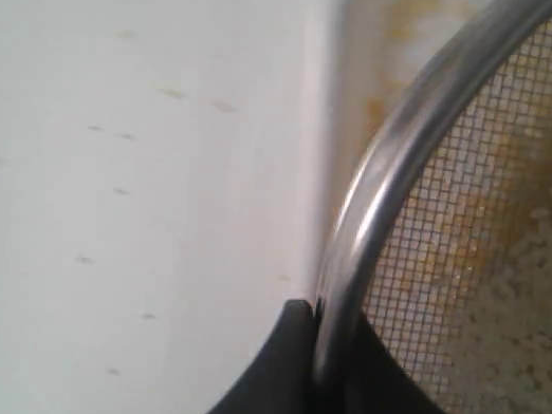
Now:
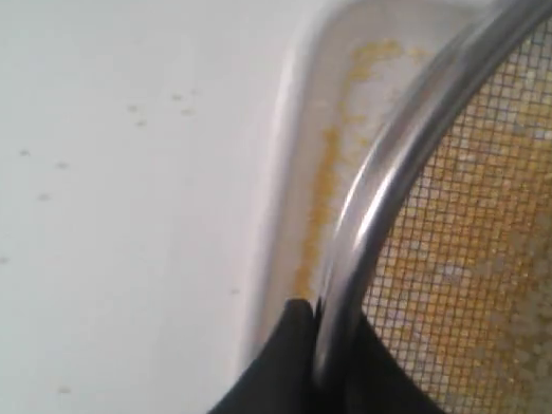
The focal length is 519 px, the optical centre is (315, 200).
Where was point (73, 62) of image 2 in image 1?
[160, 38]
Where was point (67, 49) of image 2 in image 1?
[154, 23]
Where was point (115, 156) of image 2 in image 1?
[196, 139]
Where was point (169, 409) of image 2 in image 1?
hidden
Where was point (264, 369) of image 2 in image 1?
on the gripper
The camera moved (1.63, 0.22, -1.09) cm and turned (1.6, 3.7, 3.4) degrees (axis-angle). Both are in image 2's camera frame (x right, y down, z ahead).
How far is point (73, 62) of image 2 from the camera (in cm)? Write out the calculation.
Match in image 1: (160, 38)
Lens distortion: small
Without the rotation = (160, 38) rotated by (-1.6, -3.7, -3.4) degrees = (115, 61)
Parallax in x = 115 - 73 = 42 px
Pixels from centre = 115 - 315 = -200 px
Depth = (focal length × move right - pixels from centre × move ahead) / parallax = (519 × 1.63 - (-200) × (-1.09)) / 42 = (845.97 - 218) / 42 = 627.97 / 42 = 15.0 cm
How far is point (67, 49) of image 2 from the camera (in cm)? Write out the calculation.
Match in image 1: (154, 23)
Lens distortion: small
Without the rotation = (154, 23) rotated by (-1.6, -3.7, -3.4) degrees = (108, 46)
Parallax in x = 108 - 67 = 41 px
Pixels from centre = 108 - 315 = -207 px
Depth = (focal length × move right - pixels from centre × move ahead) / parallax = (519 × 1.63 - (-207) × (-1.09)) / 41 = (845.97 - 225.63) / 41 = 620.34 / 41 = 15.1 cm
